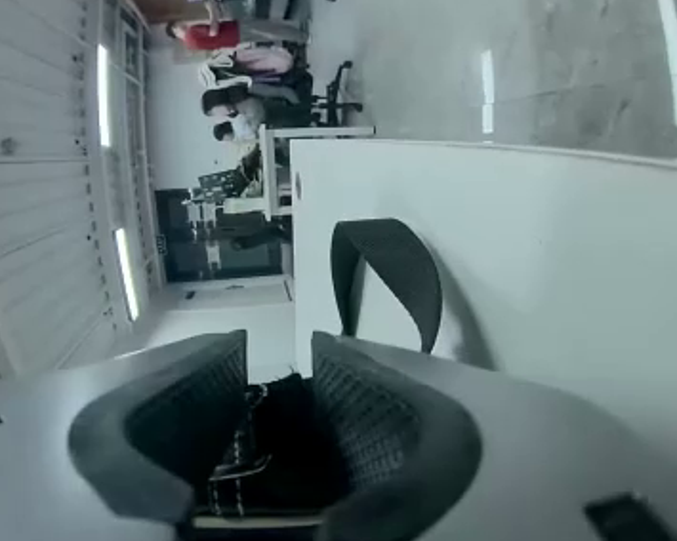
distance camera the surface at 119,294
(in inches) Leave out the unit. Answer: 126.8
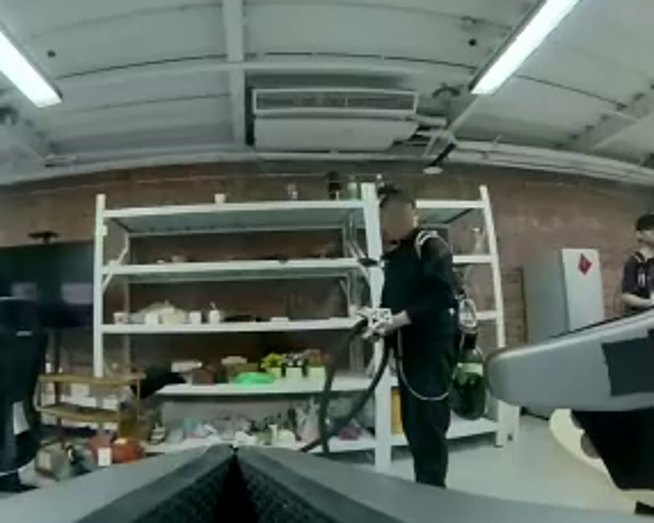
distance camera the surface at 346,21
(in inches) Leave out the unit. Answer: 81.2
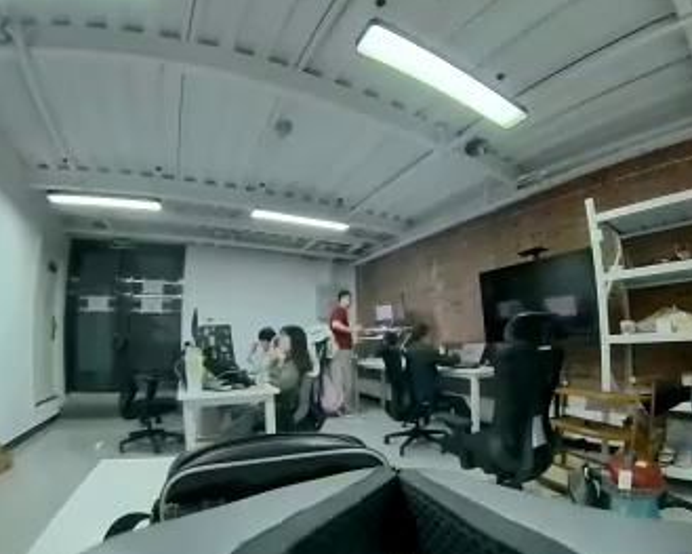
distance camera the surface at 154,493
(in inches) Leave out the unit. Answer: 20.0
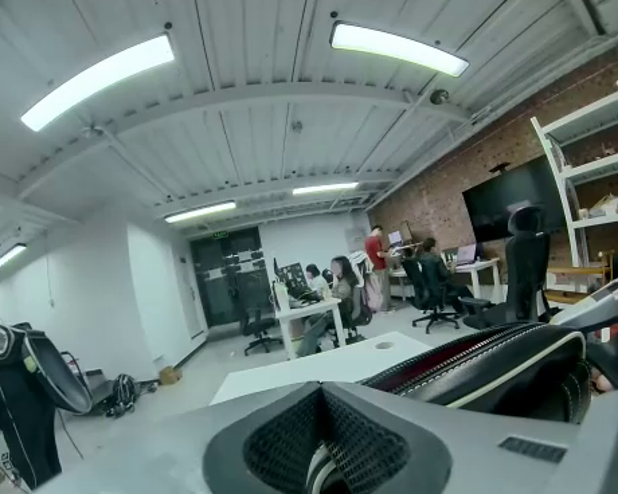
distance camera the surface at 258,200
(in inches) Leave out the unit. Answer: 168.7
